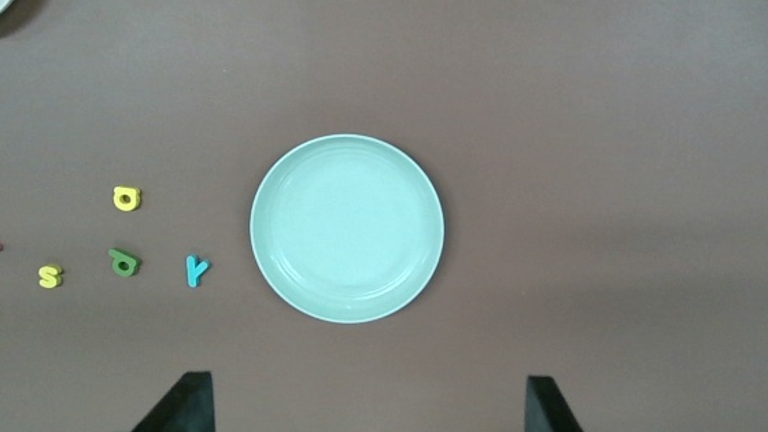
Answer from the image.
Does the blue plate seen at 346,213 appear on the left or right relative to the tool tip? Left
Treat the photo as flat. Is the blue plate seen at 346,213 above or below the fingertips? Above
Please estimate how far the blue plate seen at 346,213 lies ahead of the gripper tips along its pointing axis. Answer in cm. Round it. 40 cm
